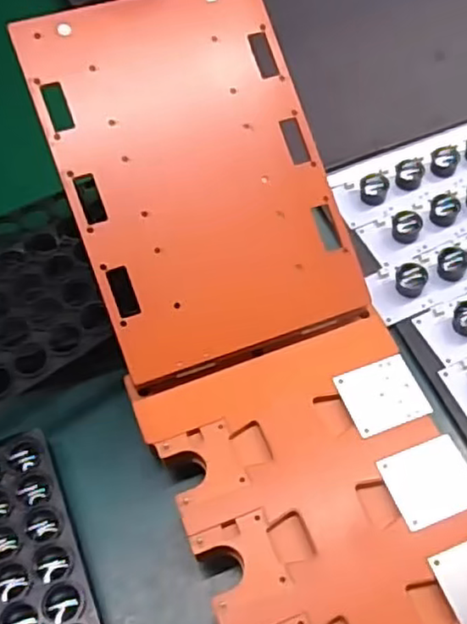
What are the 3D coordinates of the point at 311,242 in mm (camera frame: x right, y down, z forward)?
(50, -44, 419)

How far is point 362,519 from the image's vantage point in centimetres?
35.9

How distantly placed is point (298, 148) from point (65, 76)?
150 millimetres

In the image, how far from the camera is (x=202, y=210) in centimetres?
41.5

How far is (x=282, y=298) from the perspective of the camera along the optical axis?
1.355 ft

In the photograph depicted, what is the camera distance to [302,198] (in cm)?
42.4

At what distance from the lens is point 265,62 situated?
17.19 inches

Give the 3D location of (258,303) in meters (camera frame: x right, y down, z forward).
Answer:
(0.016, -0.004, 0.411)

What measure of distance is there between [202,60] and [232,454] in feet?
0.819

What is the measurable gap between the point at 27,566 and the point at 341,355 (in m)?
0.223

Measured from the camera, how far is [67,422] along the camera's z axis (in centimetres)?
43.7

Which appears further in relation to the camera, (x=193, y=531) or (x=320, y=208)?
(x=320, y=208)

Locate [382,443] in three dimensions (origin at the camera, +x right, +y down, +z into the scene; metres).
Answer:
(0.089, 0.079, 0.382)

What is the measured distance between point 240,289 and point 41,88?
0.560ft

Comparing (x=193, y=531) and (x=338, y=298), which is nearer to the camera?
(x=193, y=531)

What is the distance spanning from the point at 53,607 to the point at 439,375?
0.278 m

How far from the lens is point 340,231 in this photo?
0.432 m

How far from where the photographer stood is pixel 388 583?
33.8cm

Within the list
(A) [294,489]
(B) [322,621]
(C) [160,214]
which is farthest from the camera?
(C) [160,214]

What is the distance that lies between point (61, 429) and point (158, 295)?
0.377ft

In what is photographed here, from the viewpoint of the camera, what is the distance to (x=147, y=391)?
1.339 ft

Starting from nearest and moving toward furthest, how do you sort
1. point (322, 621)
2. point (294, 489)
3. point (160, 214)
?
point (322, 621) < point (294, 489) < point (160, 214)

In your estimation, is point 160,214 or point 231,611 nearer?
point 231,611
